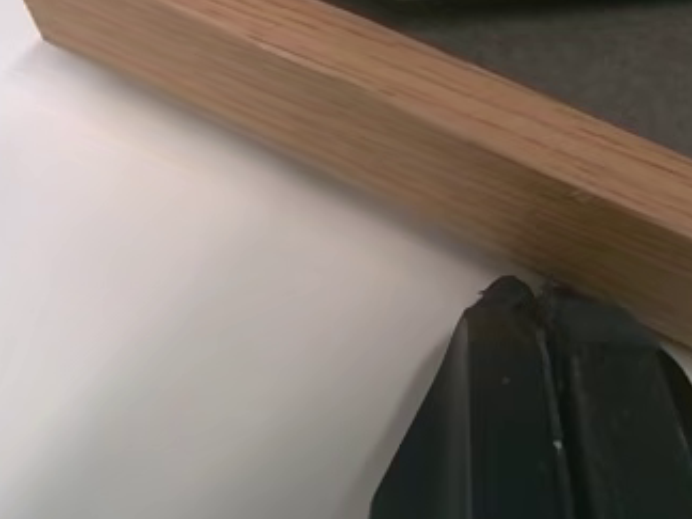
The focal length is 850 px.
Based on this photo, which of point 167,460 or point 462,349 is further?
point 167,460

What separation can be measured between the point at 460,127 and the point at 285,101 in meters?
0.022

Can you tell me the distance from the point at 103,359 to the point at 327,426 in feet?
0.093

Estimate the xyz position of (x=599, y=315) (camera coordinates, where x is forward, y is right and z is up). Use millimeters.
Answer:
(75, 23, -5)

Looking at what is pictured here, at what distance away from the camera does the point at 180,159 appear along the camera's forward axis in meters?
0.118

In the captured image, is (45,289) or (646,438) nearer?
(646,438)

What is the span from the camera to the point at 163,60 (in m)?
0.104

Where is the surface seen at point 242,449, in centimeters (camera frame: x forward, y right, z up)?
(9.9, -1.2, -2.2)

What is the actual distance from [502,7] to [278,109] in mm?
29

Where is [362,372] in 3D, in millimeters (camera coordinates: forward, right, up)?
(103, 2, -14)

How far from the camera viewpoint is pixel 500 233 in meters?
0.094

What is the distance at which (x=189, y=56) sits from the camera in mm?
101

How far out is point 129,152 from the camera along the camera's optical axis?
0.119 m

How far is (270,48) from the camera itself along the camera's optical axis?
0.301 feet

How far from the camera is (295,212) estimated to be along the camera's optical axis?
0.369 ft

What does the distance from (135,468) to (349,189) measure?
42mm

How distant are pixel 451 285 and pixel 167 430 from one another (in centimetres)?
3.7

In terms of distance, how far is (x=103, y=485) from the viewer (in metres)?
0.099

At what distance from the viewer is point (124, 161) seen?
0.119 meters

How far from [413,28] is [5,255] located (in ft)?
0.196
